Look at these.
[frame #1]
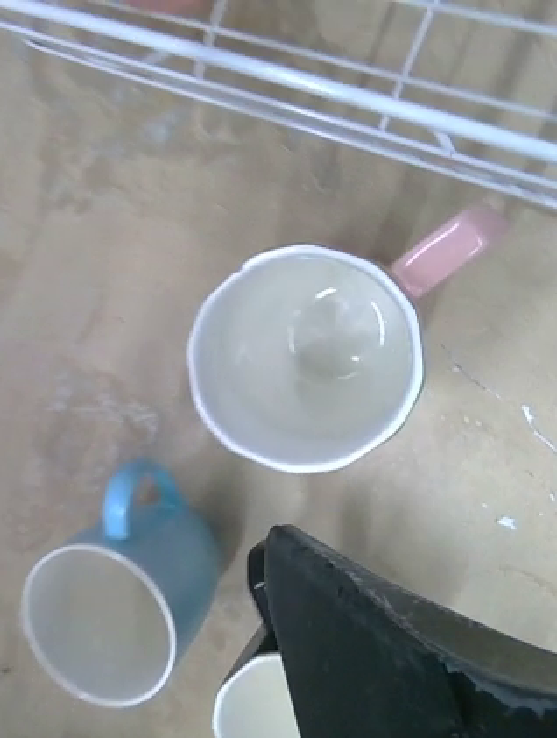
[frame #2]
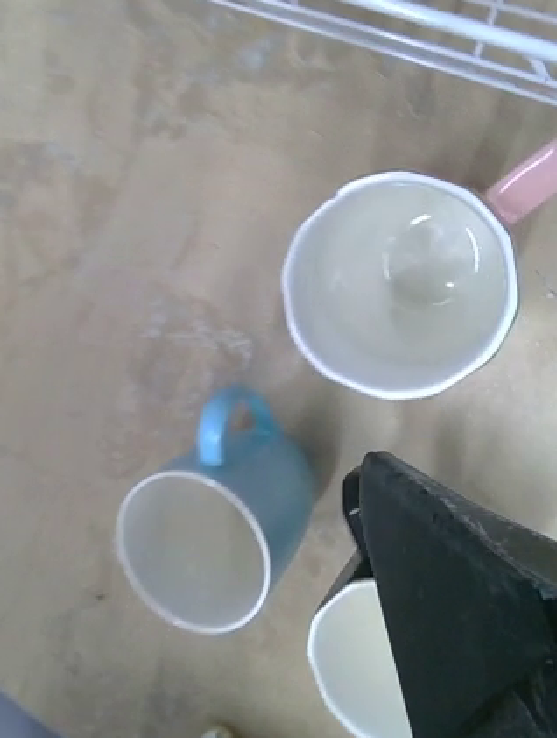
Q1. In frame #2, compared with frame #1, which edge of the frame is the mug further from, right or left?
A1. Left.

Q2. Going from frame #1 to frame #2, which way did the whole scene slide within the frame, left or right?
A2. Right.

